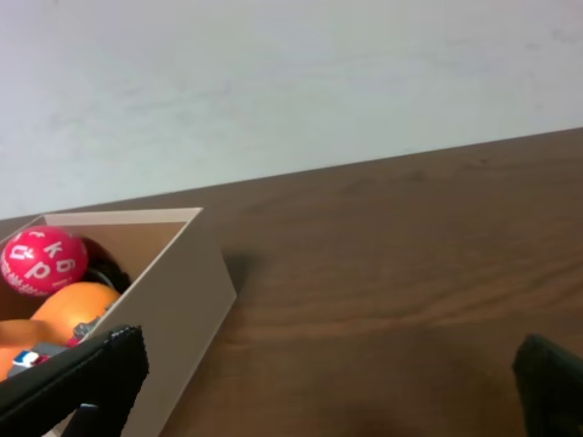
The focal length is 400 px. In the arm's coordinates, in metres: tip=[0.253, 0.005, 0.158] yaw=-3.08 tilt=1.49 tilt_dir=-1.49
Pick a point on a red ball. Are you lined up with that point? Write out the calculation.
Red ball: at (45, 253)
Spot straight below the gripper: below the picture
Error right in the picture ≈ -0.264 m
Error up in the picture ≈ 0.214 m
Picture right, in the arm's axes = (cos(yaw), sin(yaw)) = (cos(-3.08), sin(-3.08)) = (-0.998, -0.062)
Picture up, in the arm's axes = (-sin(yaw), cos(yaw)) = (0.062, -0.998)
Move = error right × picture right + error up × picture up = -0.264 × (-0.998, -0.062) + 0.214 × (0.062, -0.998) = (0.277, -0.197) m
Target = tip + move = (0.253, 0.005) + (0.277, -0.197) = (0.530, -0.192) m
Length of the move = √(0.277² + (-0.197)²) = 0.340 m
Lined up (within 0.02 m)? 0.340 ≥ 0.02, so no
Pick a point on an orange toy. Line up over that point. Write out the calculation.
Orange toy: at (78, 304)
Spot straight below the gripper: below the picture
Error right in the picture ≈ -0.233 m
Error up in the picture ≈ 0.181 m
Picture right, in the arm's axes = (cos(yaw), sin(yaw)) = (cos(-3.08), sin(-3.08)) = (-0.998, -0.062)
Picture up, in the arm's axes = (-sin(yaw), cos(yaw)) = (0.062, -0.998)
Move = error right × picture right + error up × picture up = -0.233 × (-0.998, -0.062) + 0.181 × (0.062, -0.998) = (0.244, -0.166) m
Target = tip + move = (0.253, 0.005) + (0.244, -0.166) = (0.497, -0.161) m
Length of the move = √(0.244² + (-0.166)²) = 0.295 m
Lined up already (within 0.02 m)? 0.295 ≥ 0.02, so no
